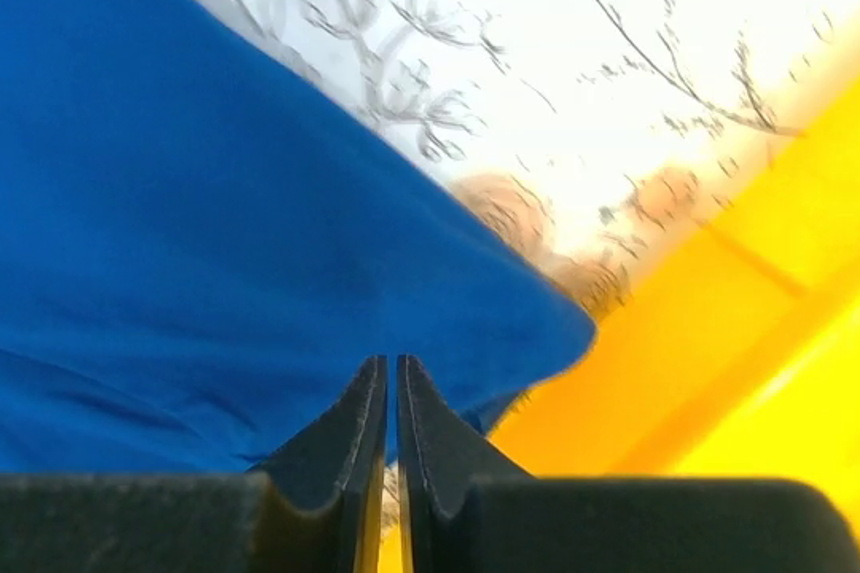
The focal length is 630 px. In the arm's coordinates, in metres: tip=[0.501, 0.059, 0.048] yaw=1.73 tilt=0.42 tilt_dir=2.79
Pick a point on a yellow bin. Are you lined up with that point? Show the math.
Yellow bin: at (752, 360)
Going straight down, the gripper lands at: (374, 320)
Gap right in the image: about 0.081 m
Gap up in the image: about 0.005 m (measured parallel to the ground, though from here the point appears below the landing spot)
Image right, in the arm's axes = (cos(yaw), sin(yaw)) = (cos(1.73), sin(1.73)) = (-0.159, 0.987)
Image up, in the arm's axes = (-sin(yaw), cos(yaw)) = (-0.987, -0.159)
Move = gap right * image right + gap up * image up = 0.081 * (-0.159, 0.987) + 0.005 * (-0.987, -0.159) = (-0.018, 0.079) m
Target = tip + move = (0.501, 0.059) + (-0.018, 0.079) = (0.483, 0.138) m
Distance to move = sqrt((-0.018)^2 + 0.079^2) = 0.081 m
Lined up (within 0.02 m)? 0.081 >= 0.02, so no
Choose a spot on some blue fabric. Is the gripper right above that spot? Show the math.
Blue fabric: at (153, 250)
Going straight down, the gripper lands at: (374, 320)
Gap right in the image: about -0.053 m
Gap up in the image: about 0.025 m
Image right, in the arm's axes = (cos(yaw), sin(yaw)) = (cos(1.73), sin(1.73)) = (-0.159, 0.987)
Image up, in the arm's axes = (-sin(yaw), cos(yaw)) = (-0.987, -0.159)
Move = gap right * image right + gap up * image up = -0.053 * (-0.159, 0.987) + 0.025 * (-0.987, -0.159) = (-0.016, -0.056) m
Target = tip + move = (0.501, 0.059) + (-0.016, -0.056) = (0.485, 0.003) m
Distance to move = sqrt((-0.016)^2 + (-0.056)^2) = 0.058 m
Lined up (within 0.02 m)? 0.058 >= 0.02, so no
